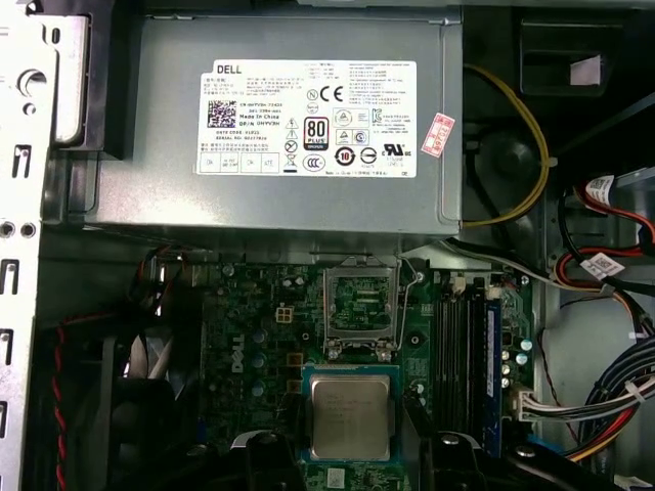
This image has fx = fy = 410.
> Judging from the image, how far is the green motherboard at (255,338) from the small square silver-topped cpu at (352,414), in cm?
13.5 centimeters
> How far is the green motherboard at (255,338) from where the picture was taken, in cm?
27.5 centimeters
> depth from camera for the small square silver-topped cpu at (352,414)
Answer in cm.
15.3 centimeters
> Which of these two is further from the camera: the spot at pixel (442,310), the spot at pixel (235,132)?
the spot at pixel (442,310)
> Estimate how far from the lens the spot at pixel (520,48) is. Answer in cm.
14.5 centimeters
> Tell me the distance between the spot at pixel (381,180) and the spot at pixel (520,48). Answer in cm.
7.1 centimeters
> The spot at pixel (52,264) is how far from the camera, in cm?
15.4 centimeters
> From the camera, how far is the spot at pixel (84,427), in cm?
13.8 centimeters
